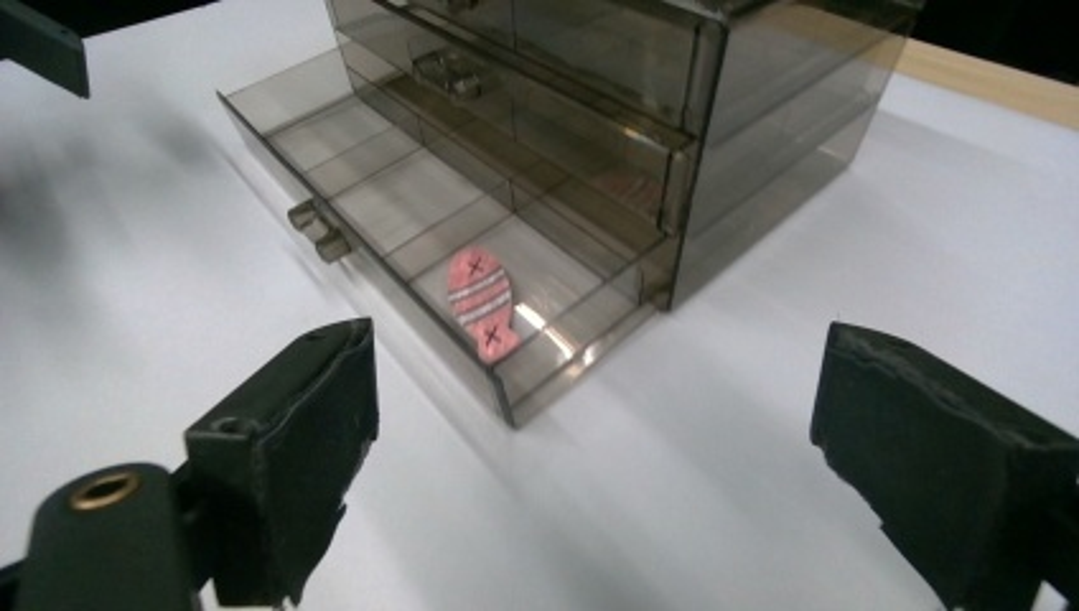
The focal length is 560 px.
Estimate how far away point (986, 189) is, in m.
0.237
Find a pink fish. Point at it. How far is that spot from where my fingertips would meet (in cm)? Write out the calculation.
Where the fingertips would meet: at (582, 337), depth ≈ 11.2 cm
Pink fish: at (482, 299), depth ≈ 20.9 cm
Ahead = object depth - fingertip depth = 20.9 - 11.2 = 9.7 cm
Right of the fingertips ≈ -3.0 cm
Down from the fingertips ≈ -0.9 cm
Distance = sqrt(ahead^2 + right^2 + down^2) = sqrt(9.7^2 + (-3.0)^2 + (-0.9)^2) = 10.2 cm
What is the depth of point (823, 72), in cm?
17.7
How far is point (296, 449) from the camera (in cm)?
6.6
